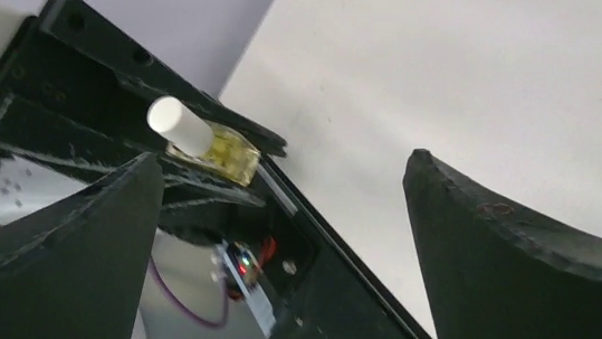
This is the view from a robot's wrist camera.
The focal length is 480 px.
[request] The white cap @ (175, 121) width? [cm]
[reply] 1.4 cm
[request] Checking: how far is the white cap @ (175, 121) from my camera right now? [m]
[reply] 0.190 m
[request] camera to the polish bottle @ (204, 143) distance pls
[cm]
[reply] 20.9 cm
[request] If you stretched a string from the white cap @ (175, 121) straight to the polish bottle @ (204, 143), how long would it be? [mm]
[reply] 23 mm
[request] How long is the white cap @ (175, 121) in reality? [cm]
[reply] 3.2 cm
